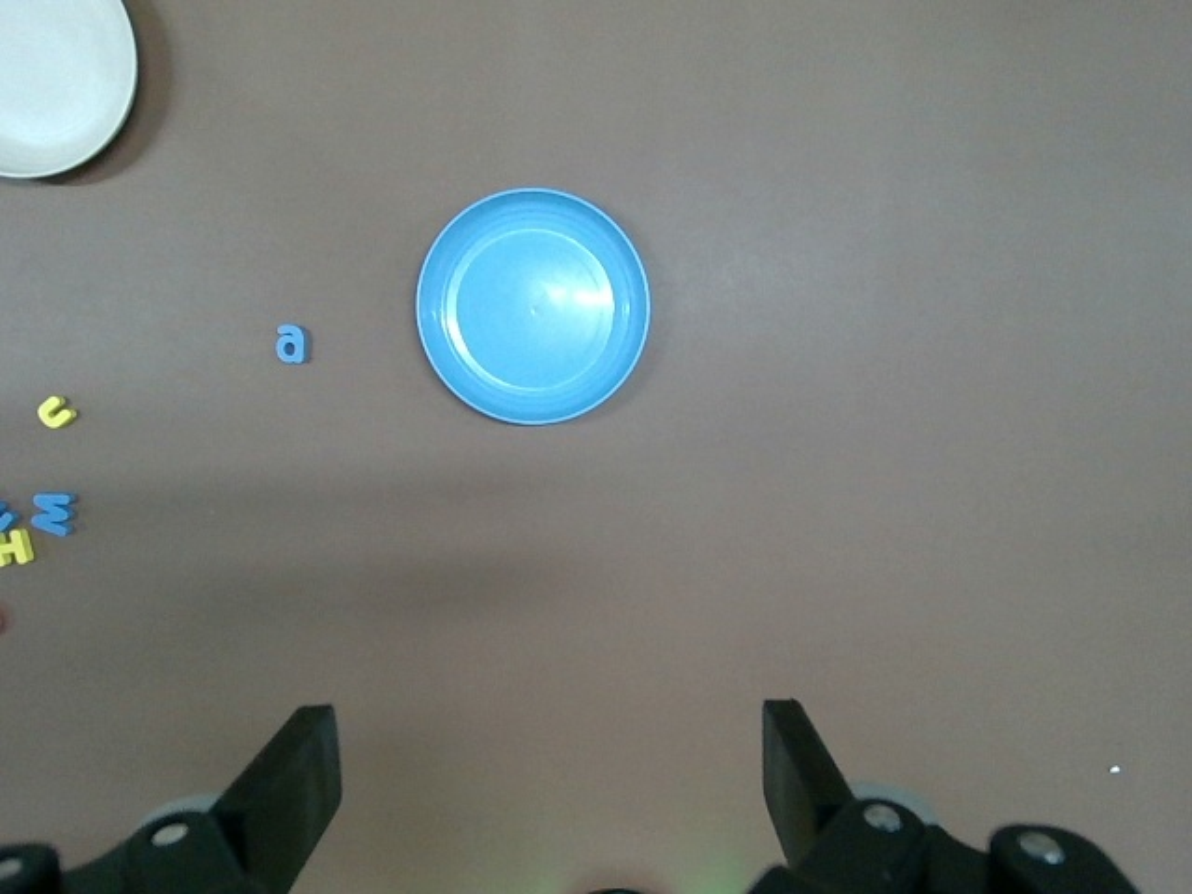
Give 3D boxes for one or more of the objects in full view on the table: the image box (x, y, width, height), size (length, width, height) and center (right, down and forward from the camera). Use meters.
blue plate: [417, 188, 233, 237], [0.194, 0.190, 0.020], [-0.053, -0.120, 0.625] m

